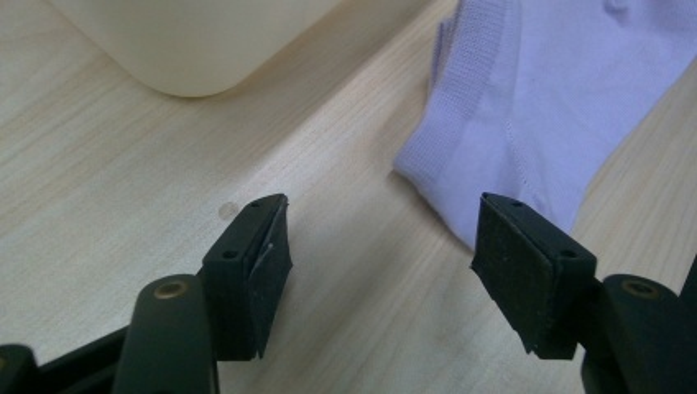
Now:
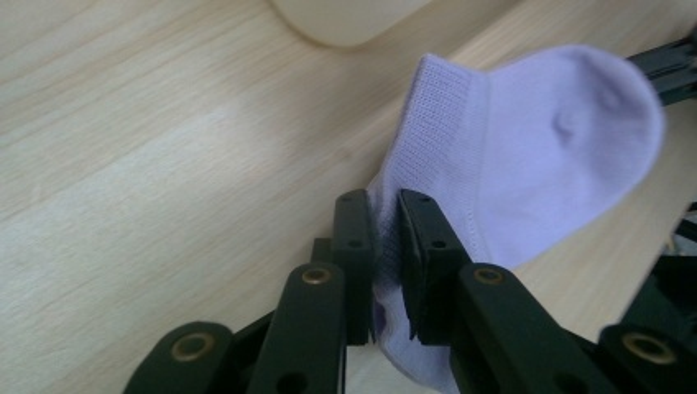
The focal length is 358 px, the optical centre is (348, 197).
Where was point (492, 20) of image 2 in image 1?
[406, 23]
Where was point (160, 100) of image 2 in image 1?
[5, 198]
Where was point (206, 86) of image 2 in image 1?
[60, 171]
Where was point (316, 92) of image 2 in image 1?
[191, 150]
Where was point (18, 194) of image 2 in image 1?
out of view
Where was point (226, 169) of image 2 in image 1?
[85, 257]
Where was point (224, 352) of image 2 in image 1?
on the gripper
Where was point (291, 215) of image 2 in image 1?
hidden
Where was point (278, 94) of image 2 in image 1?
[145, 161]
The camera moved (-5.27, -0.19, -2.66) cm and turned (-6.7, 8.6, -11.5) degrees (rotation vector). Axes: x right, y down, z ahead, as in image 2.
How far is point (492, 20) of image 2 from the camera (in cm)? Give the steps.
Match in image 1: (406, 23)
Lens distortion: small
With the camera's turn undone = (406, 23) rotated by (6.7, -8.6, 11.5) degrees = (393, -17)
Disparity in x = 393 - 492 = -99 px
Pixels from centre = 393 - 348 = 45 px
Depth = (focal length * move right - pixels from centre * move ahead) / disparity = (358 * (-5.27) - 45 * (-2.66)) / (-99) = (-1886.66 - (-119.7)) / (-99) = -1766.96 / (-99) = 17.8 cm
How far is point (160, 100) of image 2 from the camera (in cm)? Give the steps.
Match in image 1: (5, 198)
Lens distortion: small
With the camera's turn undone = (5, 198) rotated by (6.7, -8.6, 11.5) degrees = (-112, 63)
Disparity in x = -112 - 160 = -272 px
Pixels from centre = -112 - 348 = -460 px
Depth = (focal length * move right - pixels from centre * move ahead) / disparity = (358 * (-5.27) - (-460) * (-2.66)) / (-272) = (-1886.66 - 1223.6) / (-272) = -3110.26 / (-272) = 11.4 cm
